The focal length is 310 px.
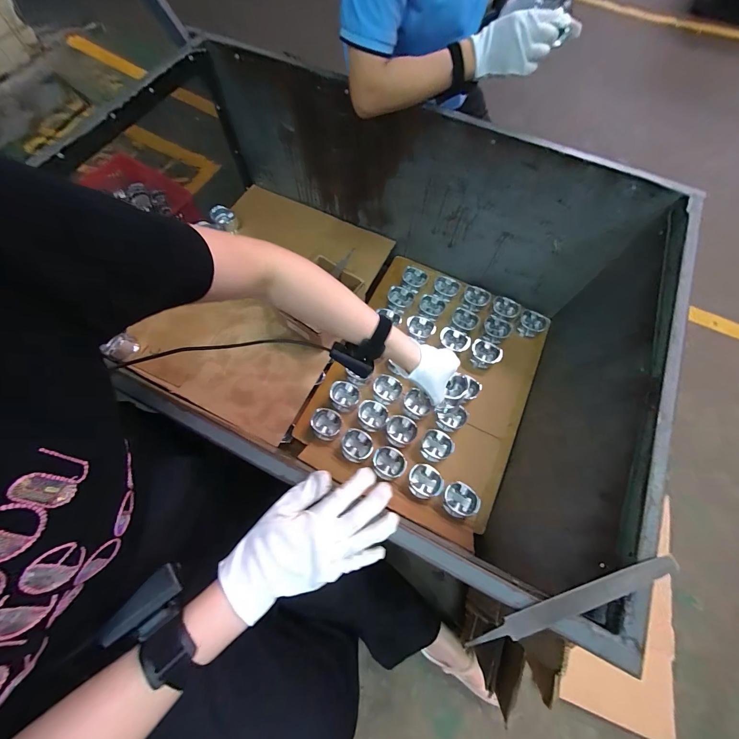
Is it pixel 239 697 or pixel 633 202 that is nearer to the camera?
pixel 239 697

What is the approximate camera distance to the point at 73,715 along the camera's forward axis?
0.247 metres

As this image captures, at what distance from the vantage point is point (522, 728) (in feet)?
2.575

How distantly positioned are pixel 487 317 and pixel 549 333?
18.4cm

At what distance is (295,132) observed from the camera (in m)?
0.814

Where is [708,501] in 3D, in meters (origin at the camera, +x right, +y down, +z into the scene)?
(1.171, 0.454, 1.072)

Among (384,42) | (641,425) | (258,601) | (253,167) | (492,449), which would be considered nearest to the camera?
(258,601)

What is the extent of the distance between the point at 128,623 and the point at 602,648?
1.491 feet

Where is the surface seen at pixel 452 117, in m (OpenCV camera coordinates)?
(0.163, -0.497, 0.611)

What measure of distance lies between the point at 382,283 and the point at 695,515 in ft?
4.373

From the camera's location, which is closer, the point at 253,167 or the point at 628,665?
the point at 628,665

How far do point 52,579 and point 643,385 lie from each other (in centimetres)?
66.4

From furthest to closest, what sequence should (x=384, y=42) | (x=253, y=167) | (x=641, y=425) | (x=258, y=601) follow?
(x=253, y=167), (x=384, y=42), (x=641, y=425), (x=258, y=601)

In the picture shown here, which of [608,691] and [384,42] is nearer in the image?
[384,42]

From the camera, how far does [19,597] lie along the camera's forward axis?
19.2 cm

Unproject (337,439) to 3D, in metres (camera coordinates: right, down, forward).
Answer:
(-0.079, 0.174, 0.768)

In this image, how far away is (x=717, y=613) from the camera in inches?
36.14

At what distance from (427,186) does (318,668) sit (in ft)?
3.276

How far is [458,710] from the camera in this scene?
0.804 m

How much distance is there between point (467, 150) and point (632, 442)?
0.627 metres

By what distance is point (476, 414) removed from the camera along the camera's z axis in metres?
0.874

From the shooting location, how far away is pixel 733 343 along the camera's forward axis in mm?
1173

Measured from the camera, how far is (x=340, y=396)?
0.802m
